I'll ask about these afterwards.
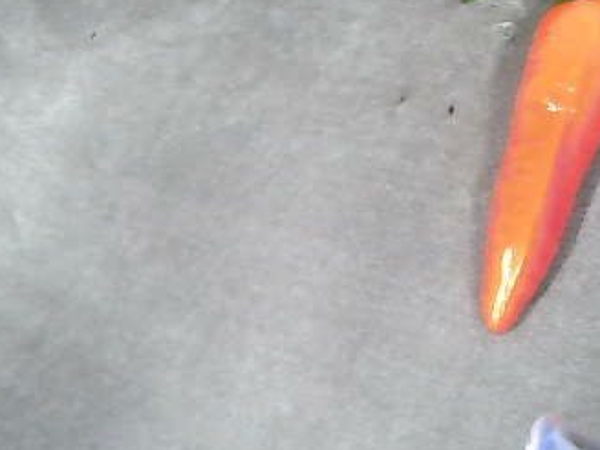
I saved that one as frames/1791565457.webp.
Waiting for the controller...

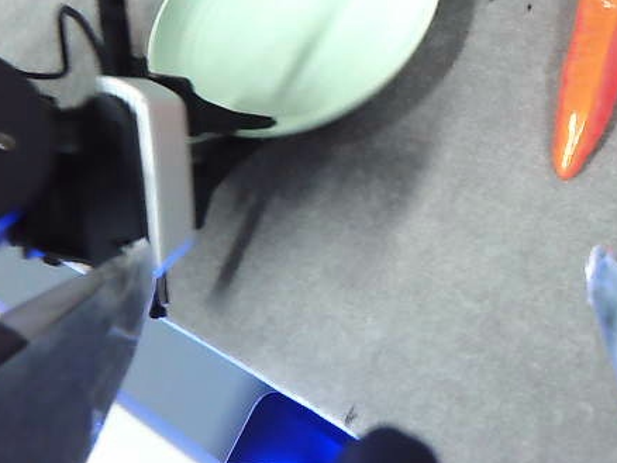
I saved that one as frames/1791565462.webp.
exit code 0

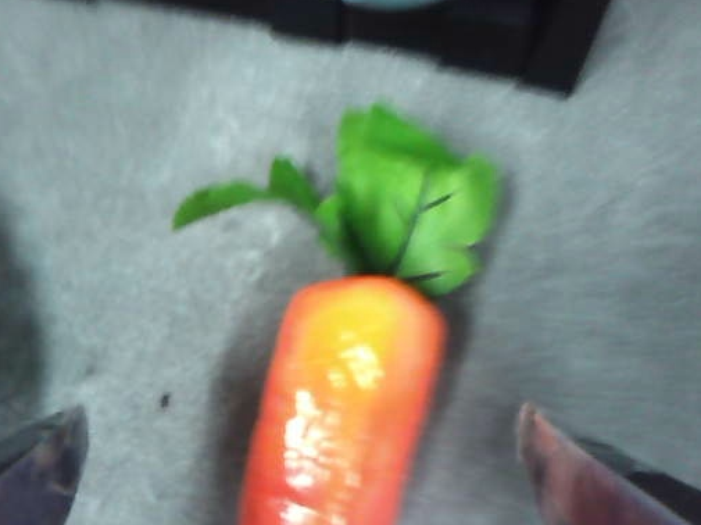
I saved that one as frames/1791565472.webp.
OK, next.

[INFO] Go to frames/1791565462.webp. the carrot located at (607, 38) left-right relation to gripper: Right.
